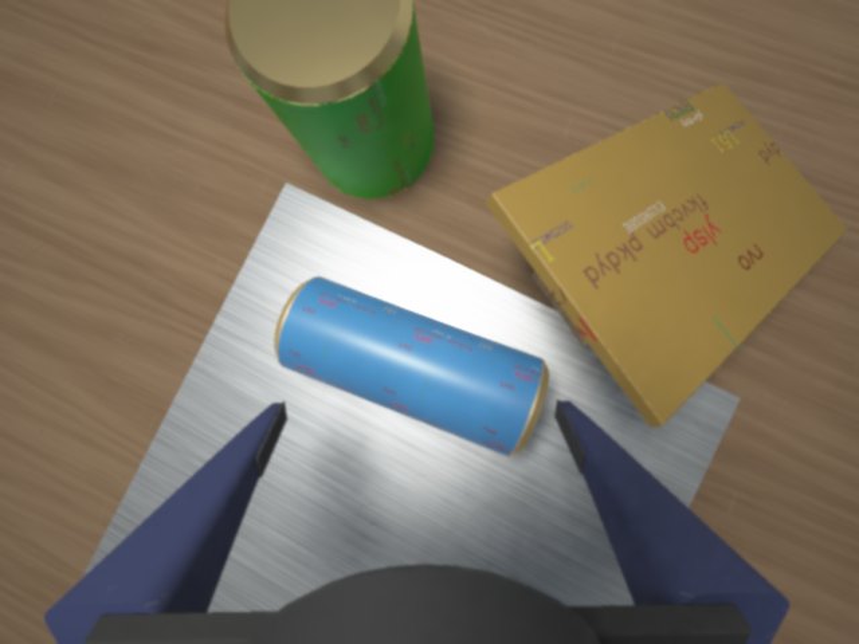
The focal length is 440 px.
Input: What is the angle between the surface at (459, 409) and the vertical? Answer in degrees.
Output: 66°
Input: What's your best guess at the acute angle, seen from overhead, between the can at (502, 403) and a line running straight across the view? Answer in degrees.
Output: 21°
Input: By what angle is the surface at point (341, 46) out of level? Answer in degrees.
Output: 0°
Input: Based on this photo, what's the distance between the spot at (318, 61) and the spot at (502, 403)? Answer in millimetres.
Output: 158 mm
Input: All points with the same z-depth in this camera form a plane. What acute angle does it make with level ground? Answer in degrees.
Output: 7°
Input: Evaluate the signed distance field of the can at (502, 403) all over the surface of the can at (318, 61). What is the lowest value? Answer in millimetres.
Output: 54 mm
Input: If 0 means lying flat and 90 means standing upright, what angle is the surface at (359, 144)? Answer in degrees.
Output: 90°
